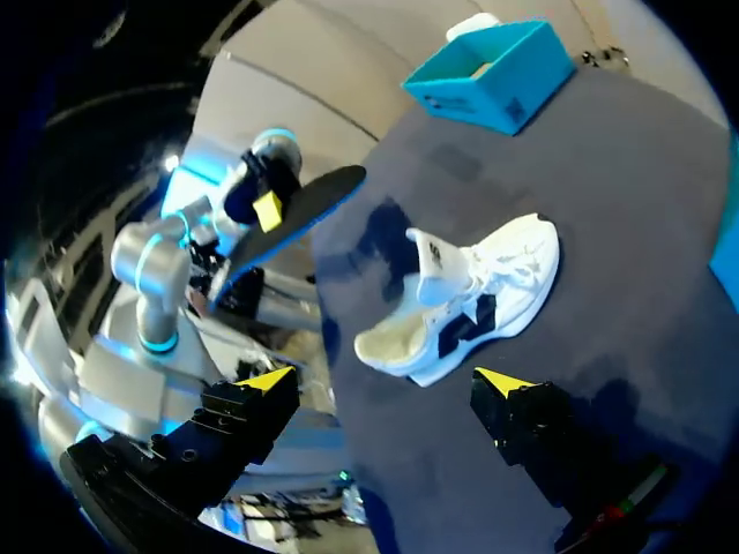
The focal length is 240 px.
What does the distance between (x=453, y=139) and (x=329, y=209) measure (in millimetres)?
470

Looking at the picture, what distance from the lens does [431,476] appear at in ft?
0.865

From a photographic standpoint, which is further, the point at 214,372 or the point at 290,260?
the point at 290,260

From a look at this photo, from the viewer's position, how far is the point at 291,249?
2.117m

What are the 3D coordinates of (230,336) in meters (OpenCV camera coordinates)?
(-1.926, 0.651, 2.532)

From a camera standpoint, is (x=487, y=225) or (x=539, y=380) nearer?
(x=539, y=380)

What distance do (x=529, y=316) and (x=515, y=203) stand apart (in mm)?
183

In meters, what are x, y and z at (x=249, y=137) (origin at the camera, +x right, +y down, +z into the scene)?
(-1.015, -1.097, 1.373)

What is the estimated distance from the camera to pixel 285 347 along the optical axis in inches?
109.87

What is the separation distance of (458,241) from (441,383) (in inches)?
8.98

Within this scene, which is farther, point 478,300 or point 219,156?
point 219,156

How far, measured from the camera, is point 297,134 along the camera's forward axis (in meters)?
1.397

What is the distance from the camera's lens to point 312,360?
2201mm

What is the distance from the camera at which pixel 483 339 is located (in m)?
0.283

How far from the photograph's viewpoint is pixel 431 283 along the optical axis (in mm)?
196

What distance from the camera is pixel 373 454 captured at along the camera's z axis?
0.352 m

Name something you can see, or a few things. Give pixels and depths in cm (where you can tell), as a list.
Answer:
- shoe [462,311]: 24.5 cm
- teal box [491,75]

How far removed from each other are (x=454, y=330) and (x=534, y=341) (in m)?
0.104
